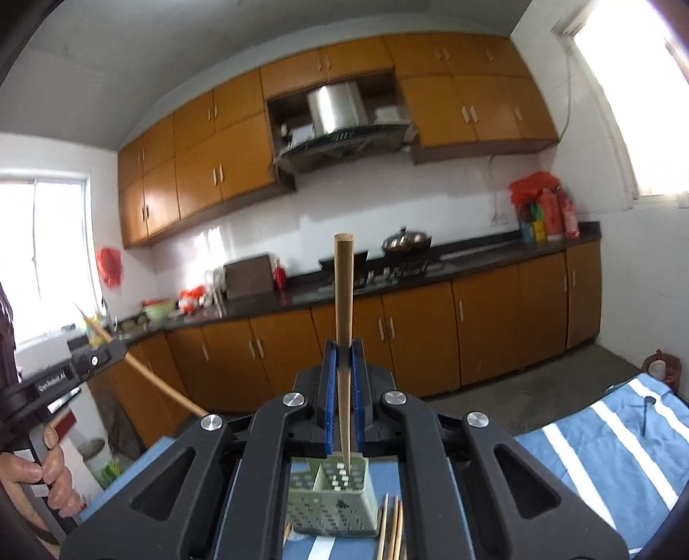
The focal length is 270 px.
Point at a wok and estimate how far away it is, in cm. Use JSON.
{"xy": [407, 241], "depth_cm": 150.9}
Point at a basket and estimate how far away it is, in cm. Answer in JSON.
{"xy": [332, 504], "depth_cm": 22.8}
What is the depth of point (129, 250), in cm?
187.6
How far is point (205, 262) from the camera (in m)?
2.108
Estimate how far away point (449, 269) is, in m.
1.372
